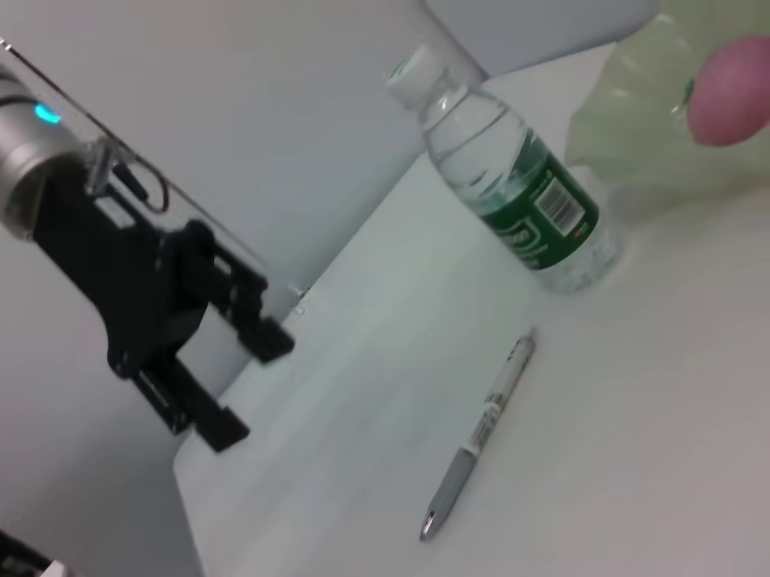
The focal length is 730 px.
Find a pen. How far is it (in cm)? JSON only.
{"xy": [481, 430], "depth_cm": 43.2}
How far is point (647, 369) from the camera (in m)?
0.38
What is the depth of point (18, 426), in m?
0.78
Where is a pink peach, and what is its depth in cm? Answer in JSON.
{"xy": [733, 72], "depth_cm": 39.5}
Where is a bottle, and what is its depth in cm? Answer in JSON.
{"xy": [517, 194], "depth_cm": 42.8}
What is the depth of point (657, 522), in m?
0.31
